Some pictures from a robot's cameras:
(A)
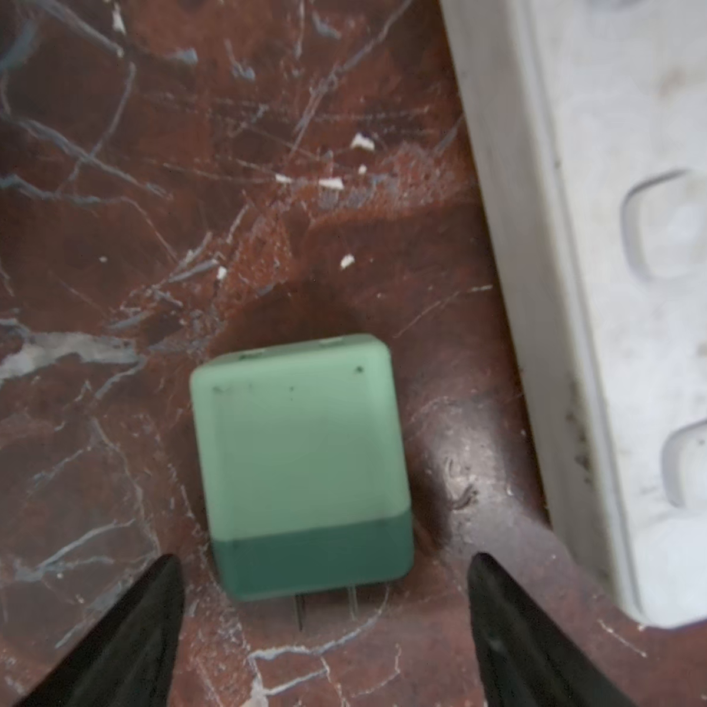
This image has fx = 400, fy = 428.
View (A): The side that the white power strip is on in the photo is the right.
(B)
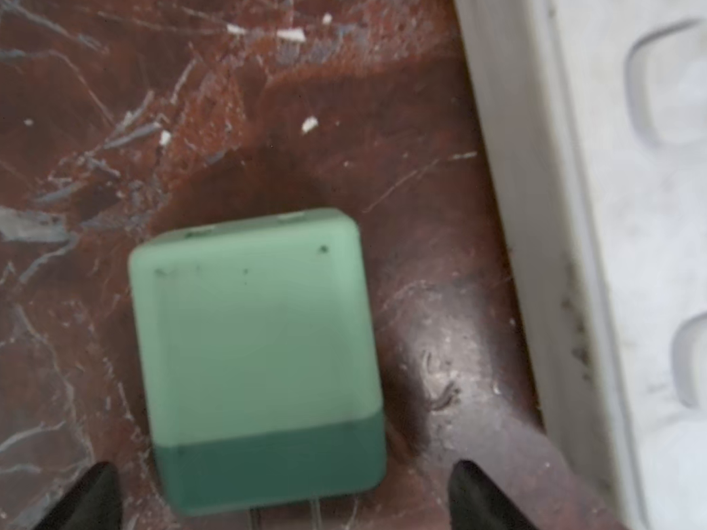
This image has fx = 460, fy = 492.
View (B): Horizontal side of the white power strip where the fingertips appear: left
